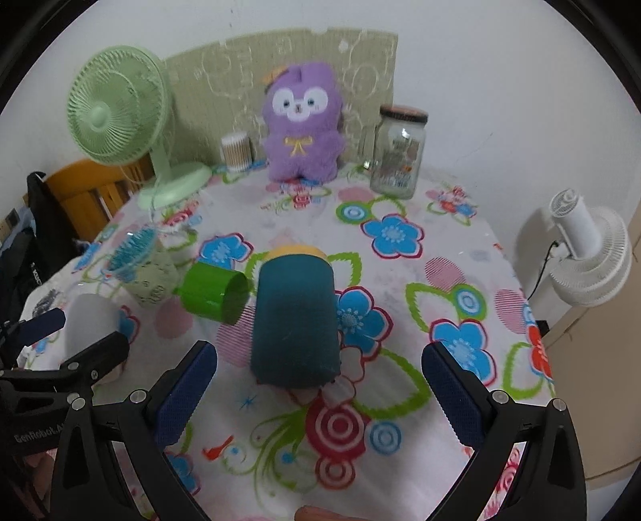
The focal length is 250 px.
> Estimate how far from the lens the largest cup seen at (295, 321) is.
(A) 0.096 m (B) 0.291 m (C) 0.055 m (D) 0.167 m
D
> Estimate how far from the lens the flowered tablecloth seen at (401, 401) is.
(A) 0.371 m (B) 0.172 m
B
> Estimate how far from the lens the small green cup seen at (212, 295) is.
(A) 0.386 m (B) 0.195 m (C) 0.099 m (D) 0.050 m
B
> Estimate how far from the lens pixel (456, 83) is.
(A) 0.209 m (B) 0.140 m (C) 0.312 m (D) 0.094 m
C
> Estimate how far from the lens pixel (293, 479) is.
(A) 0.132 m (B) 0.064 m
A
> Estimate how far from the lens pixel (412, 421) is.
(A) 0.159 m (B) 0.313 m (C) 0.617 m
A
